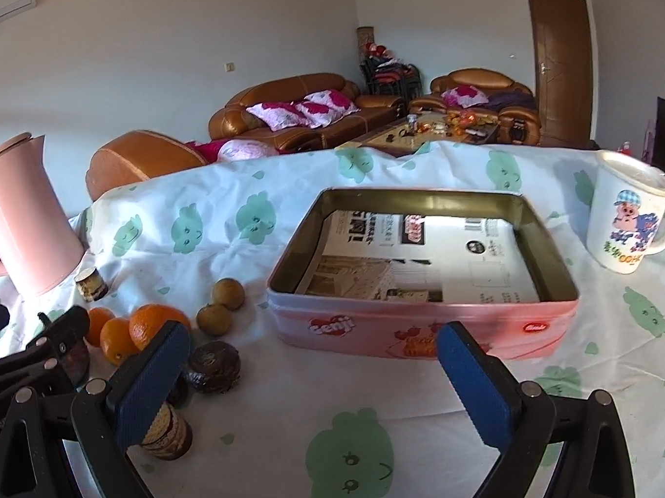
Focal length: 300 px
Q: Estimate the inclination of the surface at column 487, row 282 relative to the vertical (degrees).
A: 90 deg
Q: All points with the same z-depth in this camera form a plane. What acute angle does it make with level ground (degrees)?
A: 55 deg
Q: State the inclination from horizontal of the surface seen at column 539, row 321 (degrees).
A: 85 deg
